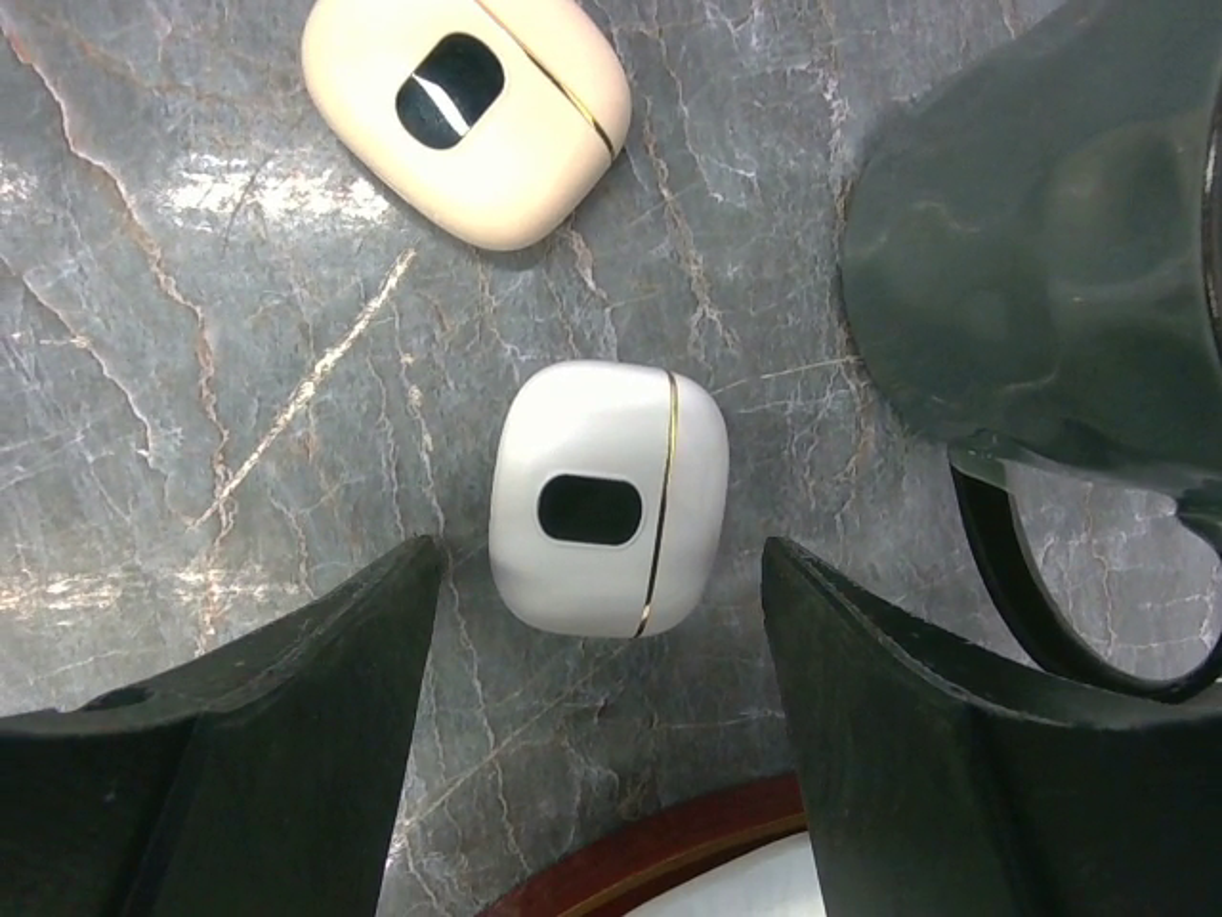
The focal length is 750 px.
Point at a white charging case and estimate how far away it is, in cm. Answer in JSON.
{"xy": [613, 459], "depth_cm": 13.5}
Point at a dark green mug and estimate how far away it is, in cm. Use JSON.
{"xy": [1033, 266], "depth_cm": 10.4}
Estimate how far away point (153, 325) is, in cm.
13.7
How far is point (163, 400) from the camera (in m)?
0.139
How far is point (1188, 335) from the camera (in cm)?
8.4
